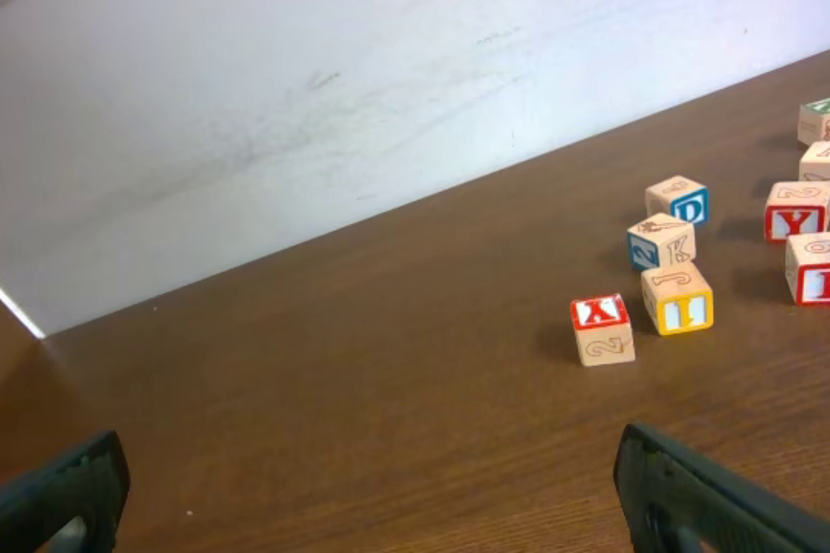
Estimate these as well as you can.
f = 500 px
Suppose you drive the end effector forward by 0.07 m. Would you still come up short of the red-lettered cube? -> yes
